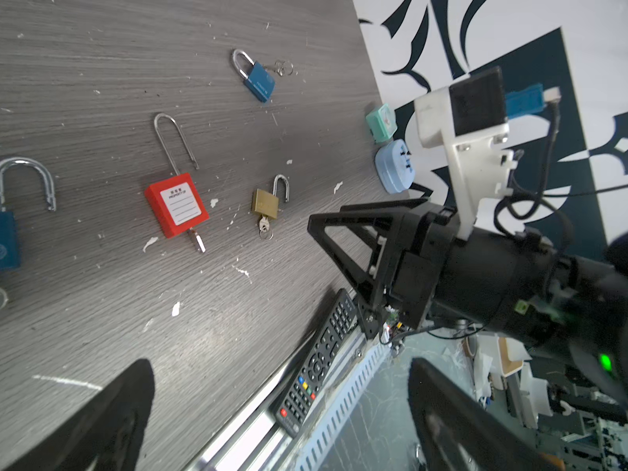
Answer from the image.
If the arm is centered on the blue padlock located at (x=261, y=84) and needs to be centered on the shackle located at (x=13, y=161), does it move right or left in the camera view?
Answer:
Left
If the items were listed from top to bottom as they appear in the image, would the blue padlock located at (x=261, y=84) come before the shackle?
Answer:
Yes
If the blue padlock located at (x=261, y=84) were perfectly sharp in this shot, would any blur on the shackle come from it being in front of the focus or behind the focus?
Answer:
In front of the focus
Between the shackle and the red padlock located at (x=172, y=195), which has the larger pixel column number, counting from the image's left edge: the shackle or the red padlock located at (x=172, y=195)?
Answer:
The red padlock
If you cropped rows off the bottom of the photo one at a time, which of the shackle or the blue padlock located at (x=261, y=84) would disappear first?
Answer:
The shackle
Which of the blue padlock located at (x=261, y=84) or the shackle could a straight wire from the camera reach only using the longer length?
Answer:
The blue padlock
